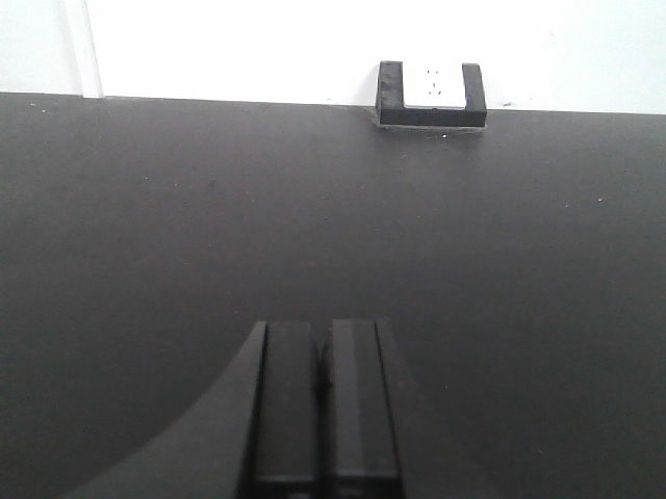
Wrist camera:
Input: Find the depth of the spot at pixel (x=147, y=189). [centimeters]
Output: 52.7 cm.
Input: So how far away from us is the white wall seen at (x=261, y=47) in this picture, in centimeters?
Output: 75.7 cm.
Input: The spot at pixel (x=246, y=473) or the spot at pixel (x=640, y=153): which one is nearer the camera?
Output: The spot at pixel (x=246, y=473).
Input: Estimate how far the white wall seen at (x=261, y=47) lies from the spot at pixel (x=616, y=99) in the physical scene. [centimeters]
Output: 54.2 cm.
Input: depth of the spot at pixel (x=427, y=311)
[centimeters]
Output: 36.7 cm.
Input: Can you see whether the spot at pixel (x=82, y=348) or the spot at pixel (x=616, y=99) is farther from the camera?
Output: The spot at pixel (x=616, y=99).
